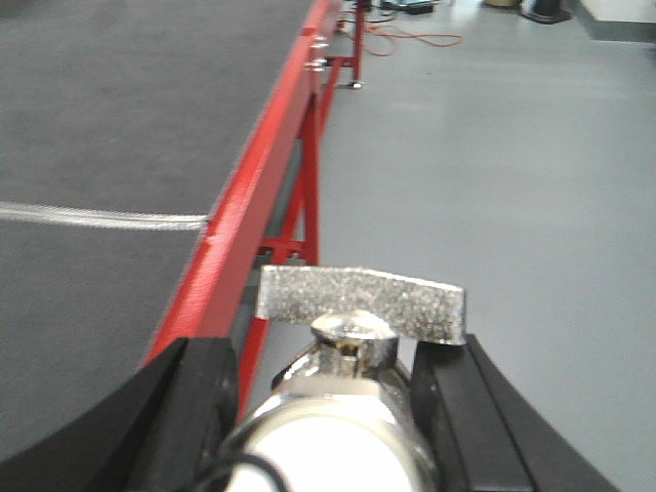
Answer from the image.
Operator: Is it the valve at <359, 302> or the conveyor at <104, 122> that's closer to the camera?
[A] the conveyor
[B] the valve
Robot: [B] the valve
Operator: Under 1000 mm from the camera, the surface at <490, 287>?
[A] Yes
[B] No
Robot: [B] No
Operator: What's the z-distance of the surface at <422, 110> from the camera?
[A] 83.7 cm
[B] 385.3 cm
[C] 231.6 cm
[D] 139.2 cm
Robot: [C] 231.6 cm
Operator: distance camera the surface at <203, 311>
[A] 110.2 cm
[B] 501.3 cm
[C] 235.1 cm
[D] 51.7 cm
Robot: [D] 51.7 cm
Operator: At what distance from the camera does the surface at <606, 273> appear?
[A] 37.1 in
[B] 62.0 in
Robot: [B] 62.0 in
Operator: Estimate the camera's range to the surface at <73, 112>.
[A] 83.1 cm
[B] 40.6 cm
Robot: [A] 83.1 cm
